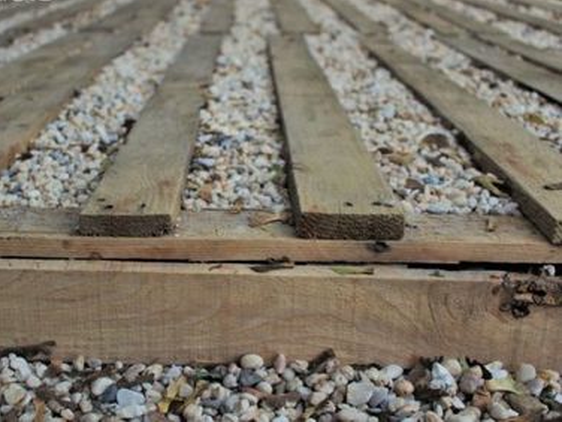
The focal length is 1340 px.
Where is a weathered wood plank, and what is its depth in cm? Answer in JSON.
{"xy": [328, 156], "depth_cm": 141.4}
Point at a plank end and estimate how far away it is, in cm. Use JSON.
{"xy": [350, 226], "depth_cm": 122.8}
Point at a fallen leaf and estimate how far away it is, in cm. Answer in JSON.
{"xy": [351, 270], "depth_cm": 121.9}
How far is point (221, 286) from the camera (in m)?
1.225
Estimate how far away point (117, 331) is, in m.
1.252
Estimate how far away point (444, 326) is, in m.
1.223
